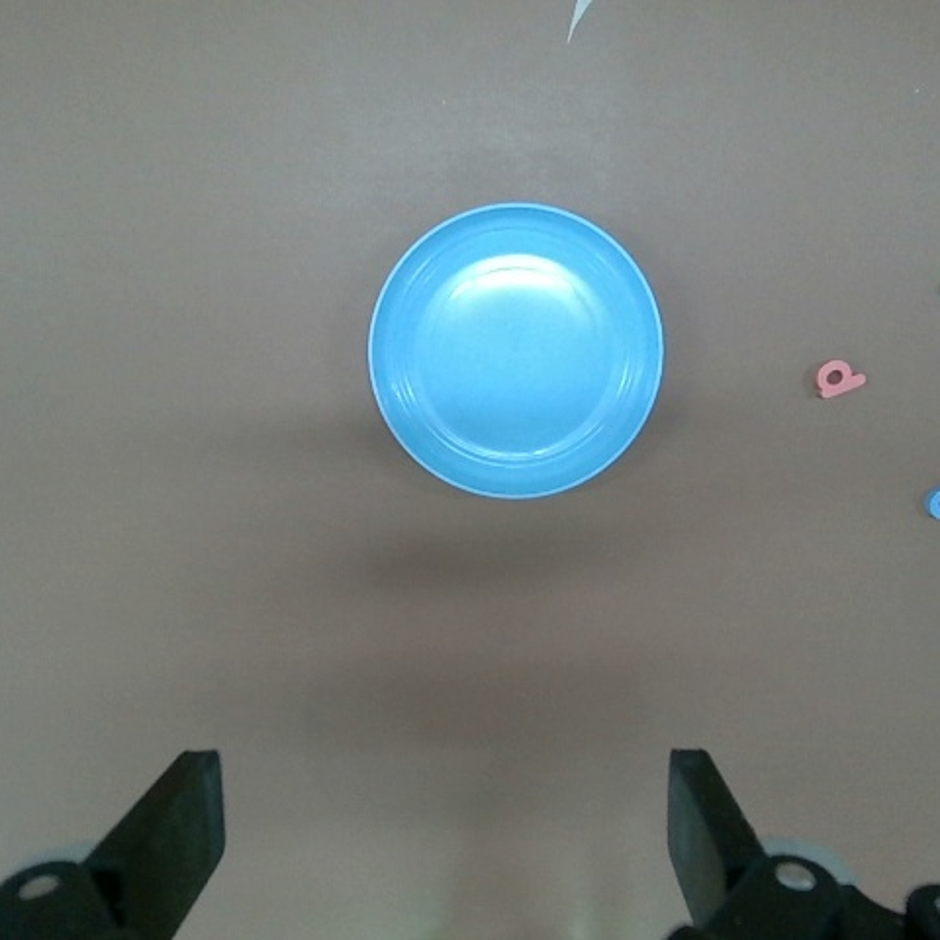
Measured side to side, is the blue plate near (517, 333) larger than 44cm?
Answer: nope
